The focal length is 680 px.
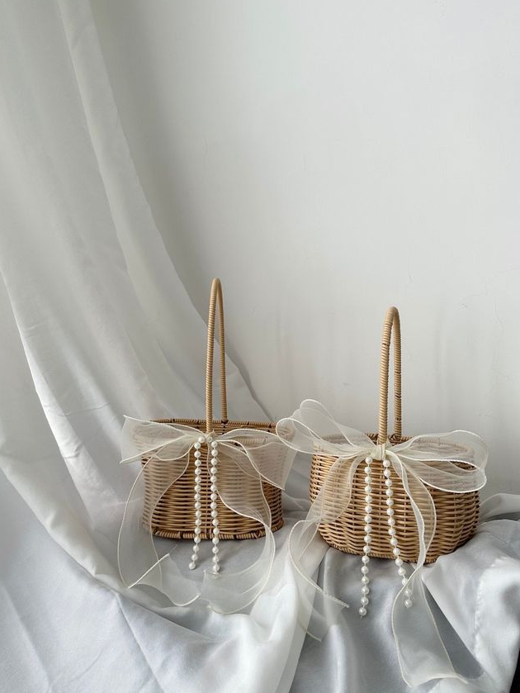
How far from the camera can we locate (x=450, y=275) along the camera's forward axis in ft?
4.26

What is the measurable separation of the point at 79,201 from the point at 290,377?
1.96 feet

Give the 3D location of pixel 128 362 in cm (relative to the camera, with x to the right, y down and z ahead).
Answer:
(-26, 3, 135)

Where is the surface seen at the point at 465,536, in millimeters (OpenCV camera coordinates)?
(334, 308, 1092)

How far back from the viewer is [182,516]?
1.25 meters

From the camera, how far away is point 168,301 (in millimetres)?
1564

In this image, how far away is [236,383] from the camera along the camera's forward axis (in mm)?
1578

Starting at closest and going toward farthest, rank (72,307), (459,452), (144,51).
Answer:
(459,452) → (72,307) → (144,51)

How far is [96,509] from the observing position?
126 cm

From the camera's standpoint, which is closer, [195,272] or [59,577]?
[59,577]

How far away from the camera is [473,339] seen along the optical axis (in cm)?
129

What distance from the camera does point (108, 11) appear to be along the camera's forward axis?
5.41 feet

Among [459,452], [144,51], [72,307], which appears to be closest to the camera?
[459,452]

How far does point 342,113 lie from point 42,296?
704 millimetres

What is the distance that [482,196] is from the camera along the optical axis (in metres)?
1.24

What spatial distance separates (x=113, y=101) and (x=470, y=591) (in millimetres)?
1257

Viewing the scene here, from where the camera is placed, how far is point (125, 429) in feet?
3.99

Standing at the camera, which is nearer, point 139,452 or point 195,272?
point 139,452

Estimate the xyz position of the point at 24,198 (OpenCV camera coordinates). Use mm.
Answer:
(-434, -272, 1249)

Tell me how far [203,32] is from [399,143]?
1.84 feet

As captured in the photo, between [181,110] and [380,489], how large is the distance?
1.02 m

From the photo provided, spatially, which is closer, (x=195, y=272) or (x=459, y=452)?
(x=459, y=452)

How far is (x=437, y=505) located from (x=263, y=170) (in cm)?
83
